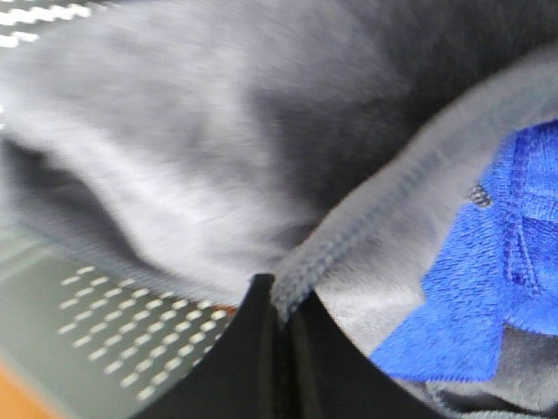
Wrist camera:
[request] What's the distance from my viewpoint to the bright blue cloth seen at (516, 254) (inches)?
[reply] 7.6 in
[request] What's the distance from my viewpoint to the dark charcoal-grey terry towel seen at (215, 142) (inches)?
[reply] 6.4 in
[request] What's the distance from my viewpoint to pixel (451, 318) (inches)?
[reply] 8.3 in
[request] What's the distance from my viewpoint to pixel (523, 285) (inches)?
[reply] 7.6 in
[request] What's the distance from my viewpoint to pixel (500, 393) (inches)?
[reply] 8.5 in
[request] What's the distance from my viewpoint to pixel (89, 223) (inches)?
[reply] 8.2 in
